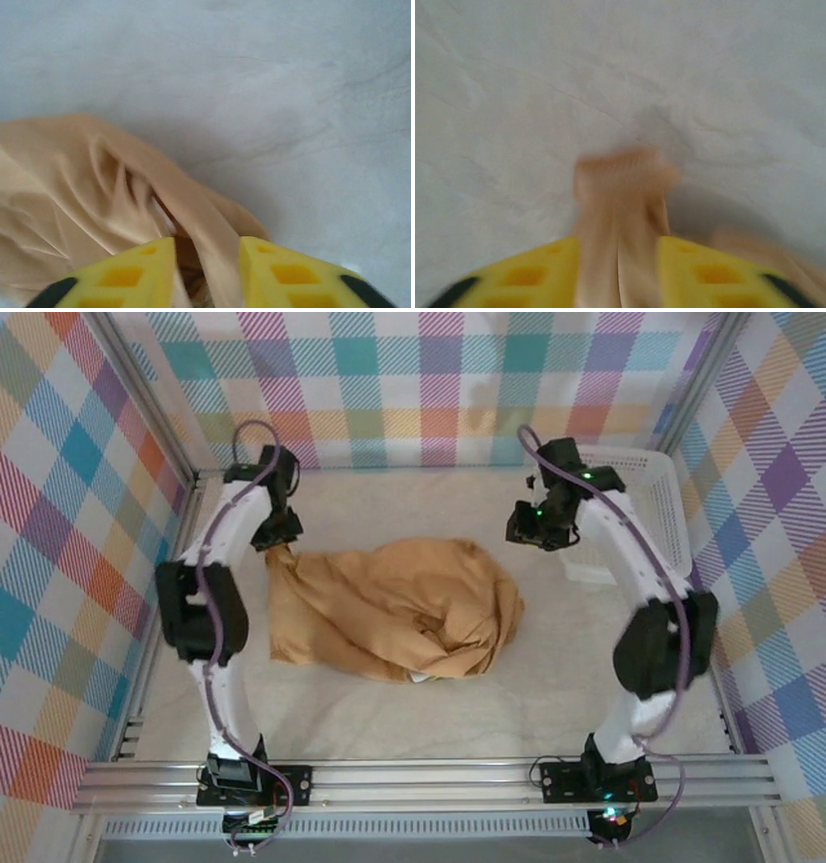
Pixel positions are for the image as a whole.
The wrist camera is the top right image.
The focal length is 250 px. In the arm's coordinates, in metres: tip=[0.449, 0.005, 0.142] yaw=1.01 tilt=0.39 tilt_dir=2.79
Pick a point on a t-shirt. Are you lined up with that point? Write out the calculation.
T-shirt: pixel (620, 186)
Going straight down, the gripper lands at: (629, 190)
Gap right in the picture ~ -0.006 m
Gap up in the picture ~ 0.003 m
Picture right, in the arm's axes = (cos(yaw), sin(yaw)) = (cos(1.01), sin(1.01)) = (0.532, 0.847)
Picture up, in the arm's axes = (-sin(yaw), cos(yaw)) = (-0.847, 0.532)
Move = gap right * picture right + gap up * picture up = -0.006 * (0.532, 0.847) + 0.003 * (-0.847, 0.532) = (-0.006, -0.003) m
Goal = tip + move = (0.449, 0.005) + (-0.006, -0.003) = (0.443, 0.002) m
Length of the move = sqrt((-0.006)**2 + (-0.003)**2) = 0.007 m
Lined up (within 0.02 m)? 0.007 < 0.02, so yes
